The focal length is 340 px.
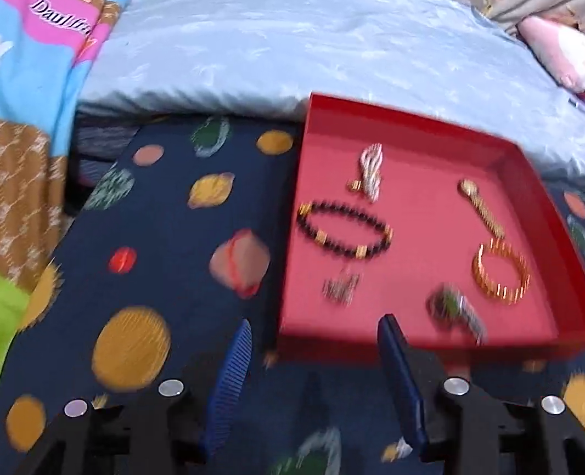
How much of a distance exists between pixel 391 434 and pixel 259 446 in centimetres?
7.5

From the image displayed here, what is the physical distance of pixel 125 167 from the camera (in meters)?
0.29

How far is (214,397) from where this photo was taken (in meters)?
0.08

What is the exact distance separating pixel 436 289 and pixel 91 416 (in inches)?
9.04

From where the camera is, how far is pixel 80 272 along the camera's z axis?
0.21 metres

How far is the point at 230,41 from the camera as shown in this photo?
1.293 ft

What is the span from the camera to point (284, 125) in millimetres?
347

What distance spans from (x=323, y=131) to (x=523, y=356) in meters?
0.27

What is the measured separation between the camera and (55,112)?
0.27m

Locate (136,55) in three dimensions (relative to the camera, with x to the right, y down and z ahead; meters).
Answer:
(-0.199, -0.227, 0.347)

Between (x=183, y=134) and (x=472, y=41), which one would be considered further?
(x=472, y=41)

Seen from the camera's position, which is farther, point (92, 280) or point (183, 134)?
point (183, 134)

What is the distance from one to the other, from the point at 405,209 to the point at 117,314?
0.797 ft

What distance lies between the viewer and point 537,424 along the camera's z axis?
0.179 ft

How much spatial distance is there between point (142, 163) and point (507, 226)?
0.36 m

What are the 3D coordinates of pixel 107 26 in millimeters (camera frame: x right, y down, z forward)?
(-287, -317, 382)

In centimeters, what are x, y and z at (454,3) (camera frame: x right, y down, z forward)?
(51.6, -76.7, 81.1)

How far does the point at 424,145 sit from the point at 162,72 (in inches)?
11.75

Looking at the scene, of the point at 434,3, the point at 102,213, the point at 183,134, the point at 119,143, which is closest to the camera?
the point at 102,213

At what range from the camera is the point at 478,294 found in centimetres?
23.4

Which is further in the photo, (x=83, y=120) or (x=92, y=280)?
(x=83, y=120)

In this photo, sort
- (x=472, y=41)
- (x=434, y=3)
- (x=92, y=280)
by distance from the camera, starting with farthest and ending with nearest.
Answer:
(x=434, y=3) > (x=472, y=41) > (x=92, y=280)

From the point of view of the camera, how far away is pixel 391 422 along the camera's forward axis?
171 mm
